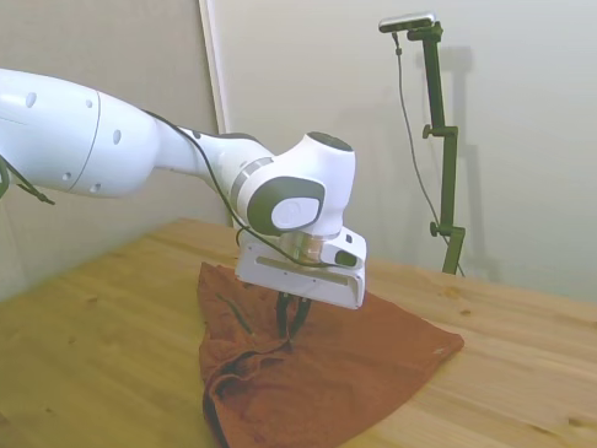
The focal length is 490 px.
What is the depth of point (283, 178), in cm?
60.7
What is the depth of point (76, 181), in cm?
47.7
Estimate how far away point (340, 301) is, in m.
0.731
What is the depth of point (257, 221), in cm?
61.2
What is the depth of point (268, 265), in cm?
74.1
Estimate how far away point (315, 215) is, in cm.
63.7
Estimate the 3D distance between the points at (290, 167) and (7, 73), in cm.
33.5
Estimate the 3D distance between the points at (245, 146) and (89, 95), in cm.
25.4
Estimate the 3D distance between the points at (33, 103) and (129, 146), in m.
0.094
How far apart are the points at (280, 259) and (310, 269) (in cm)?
4.6
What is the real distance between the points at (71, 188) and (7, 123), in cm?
9.1
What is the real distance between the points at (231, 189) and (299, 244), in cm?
13.1
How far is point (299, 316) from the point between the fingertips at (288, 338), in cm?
5.8
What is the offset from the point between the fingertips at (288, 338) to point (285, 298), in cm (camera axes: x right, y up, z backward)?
-0.6, 7.4, 3.7
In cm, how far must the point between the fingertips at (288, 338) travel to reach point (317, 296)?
11.1
